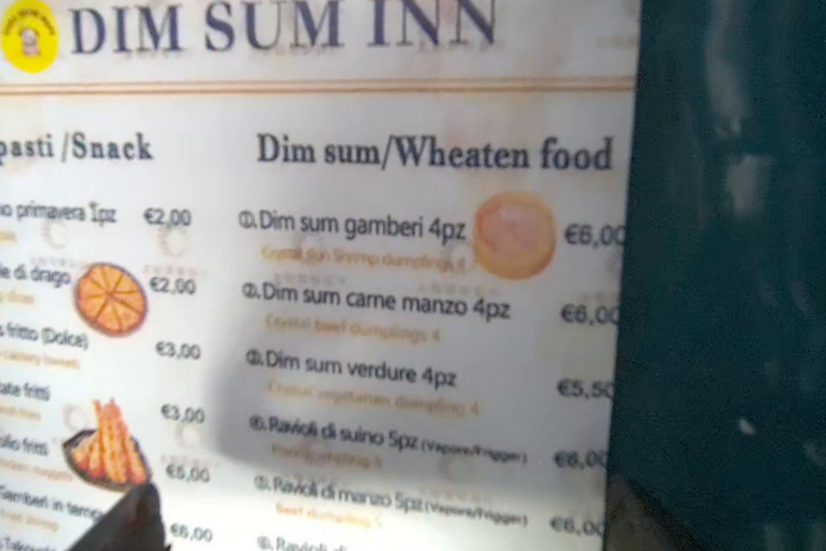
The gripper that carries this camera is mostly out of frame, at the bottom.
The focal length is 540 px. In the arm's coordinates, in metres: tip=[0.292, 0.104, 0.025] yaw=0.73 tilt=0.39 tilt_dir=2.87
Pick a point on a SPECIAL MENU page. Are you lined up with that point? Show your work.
SPECIAL MENU page: pixel (267, 171)
Where the gripper would land: (394, 486)
Offset right in the image ≈ -0.024 m
Offset up in the image ≈ 0.056 m
Image right, in the arm's axes = (cos(yaw), sin(yaw)) = (cos(0.73), sin(0.73)) = (0.745, 0.667)
Image up, in the arm's axes = (-sin(yaw), cos(yaw)) = (-0.667, 0.745)
Move = offset right × image right + offset up × image up = -0.024 × (0.745, 0.667) + 0.056 × (-0.667, 0.745) = (-0.055, 0.026) m
New position = tip + move = (0.292, 0.104) + (-0.055, 0.026) = (0.237, 0.130) m
Distance to move = √((-0.055)² + 0.026²) = 0.061 m
Lined up (within 0.02 m)? 0.061 ≥ 0.02, so no
